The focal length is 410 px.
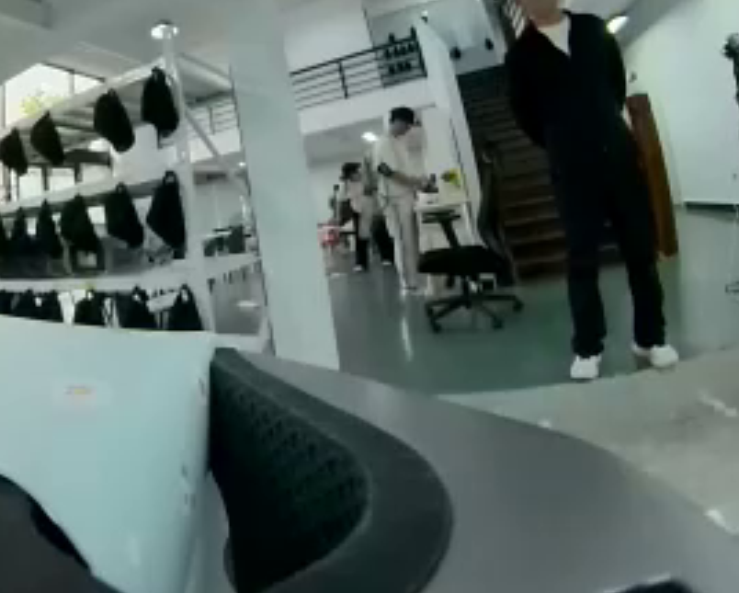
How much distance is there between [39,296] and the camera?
63.07 inches

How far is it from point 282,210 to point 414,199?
1938 mm

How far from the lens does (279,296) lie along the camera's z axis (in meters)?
1.88

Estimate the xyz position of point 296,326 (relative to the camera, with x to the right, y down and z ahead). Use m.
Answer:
(-0.314, 0.140, 1.911)

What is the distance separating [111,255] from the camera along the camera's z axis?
1.66 meters

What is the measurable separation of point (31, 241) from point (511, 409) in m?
2.29

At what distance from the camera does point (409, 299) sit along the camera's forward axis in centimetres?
365.1

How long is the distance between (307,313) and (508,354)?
3.555ft

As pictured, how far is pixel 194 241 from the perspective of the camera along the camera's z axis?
54.47 inches

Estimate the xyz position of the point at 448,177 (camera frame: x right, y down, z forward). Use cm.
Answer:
(69.9, -96.7, 361.2)

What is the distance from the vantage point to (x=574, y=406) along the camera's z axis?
1.88 metres

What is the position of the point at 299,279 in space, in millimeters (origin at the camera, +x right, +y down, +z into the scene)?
(-301, -66, 1873)

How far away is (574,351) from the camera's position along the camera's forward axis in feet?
6.50

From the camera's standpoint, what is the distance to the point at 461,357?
2373 millimetres

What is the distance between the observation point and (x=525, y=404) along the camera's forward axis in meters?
1.94
